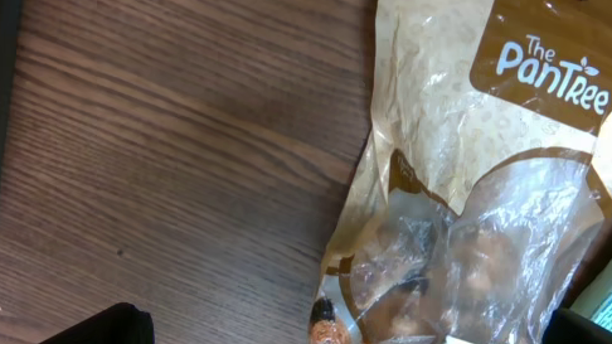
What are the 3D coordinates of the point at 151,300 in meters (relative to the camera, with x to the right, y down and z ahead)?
(-0.088, 0.074, 0.241)

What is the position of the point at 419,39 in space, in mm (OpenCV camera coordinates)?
(45, -52, 158)

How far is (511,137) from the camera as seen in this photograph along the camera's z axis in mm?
160

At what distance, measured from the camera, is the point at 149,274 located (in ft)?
0.780

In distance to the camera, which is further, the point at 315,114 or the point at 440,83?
the point at 315,114

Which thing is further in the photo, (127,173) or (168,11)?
(127,173)

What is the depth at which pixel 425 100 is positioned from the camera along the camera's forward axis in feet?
0.522

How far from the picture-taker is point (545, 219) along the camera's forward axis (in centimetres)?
16.9

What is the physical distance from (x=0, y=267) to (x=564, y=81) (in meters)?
0.309

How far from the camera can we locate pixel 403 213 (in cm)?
18.9

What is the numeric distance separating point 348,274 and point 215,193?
83 mm

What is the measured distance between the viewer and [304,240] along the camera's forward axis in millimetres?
220

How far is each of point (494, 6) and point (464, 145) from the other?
0.054 metres

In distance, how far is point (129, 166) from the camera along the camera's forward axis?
0.225m

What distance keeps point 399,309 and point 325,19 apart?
0.141 metres

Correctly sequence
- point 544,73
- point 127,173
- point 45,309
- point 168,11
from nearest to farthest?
point 544,73
point 168,11
point 127,173
point 45,309

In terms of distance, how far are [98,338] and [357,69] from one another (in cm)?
15.6

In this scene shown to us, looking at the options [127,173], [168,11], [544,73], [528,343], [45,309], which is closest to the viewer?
[544,73]

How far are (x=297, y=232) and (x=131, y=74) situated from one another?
11.6 cm

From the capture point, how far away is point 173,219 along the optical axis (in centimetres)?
22.8

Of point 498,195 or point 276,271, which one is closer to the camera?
point 498,195

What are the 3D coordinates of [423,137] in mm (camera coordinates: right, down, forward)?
(48, -14, 163)

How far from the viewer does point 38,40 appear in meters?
0.218
